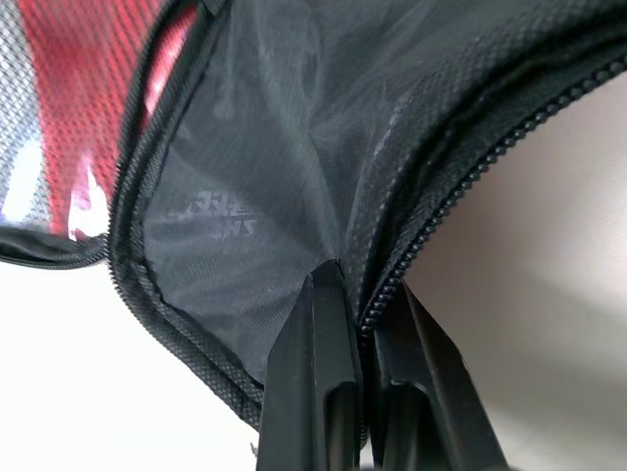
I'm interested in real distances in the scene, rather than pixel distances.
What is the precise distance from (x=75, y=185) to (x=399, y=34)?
0.141 meters

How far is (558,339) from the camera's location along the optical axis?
9.7 centimetres

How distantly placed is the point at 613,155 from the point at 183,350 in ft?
0.417

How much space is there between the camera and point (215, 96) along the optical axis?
13.9 centimetres

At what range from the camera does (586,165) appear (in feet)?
0.315

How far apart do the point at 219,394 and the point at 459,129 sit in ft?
0.305

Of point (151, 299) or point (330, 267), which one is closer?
point (330, 267)

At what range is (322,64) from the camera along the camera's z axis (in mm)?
117

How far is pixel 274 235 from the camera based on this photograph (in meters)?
0.119

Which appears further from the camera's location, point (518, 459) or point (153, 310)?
point (153, 310)

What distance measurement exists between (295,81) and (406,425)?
0.101 meters

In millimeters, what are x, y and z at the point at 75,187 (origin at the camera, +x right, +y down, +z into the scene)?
(-100, -20, 165)

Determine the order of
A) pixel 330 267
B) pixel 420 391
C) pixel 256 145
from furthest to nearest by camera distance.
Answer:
1. pixel 256 145
2. pixel 330 267
3. pixel 420 391

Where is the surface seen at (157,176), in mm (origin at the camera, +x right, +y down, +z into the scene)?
(-58, -22, 146)

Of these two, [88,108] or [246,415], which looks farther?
[88,108]

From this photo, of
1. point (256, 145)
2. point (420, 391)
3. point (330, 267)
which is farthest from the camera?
point (256, 145)

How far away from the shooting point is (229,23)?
0.136 m

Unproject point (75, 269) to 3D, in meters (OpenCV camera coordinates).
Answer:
(-0.102, 0.015, 0.167)

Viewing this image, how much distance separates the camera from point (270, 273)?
0.116 m

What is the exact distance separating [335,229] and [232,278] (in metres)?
0.041

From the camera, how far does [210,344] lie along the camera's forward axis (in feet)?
0.390

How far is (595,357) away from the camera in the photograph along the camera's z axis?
9.4 centimetres

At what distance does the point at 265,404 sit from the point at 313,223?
0.195 feet
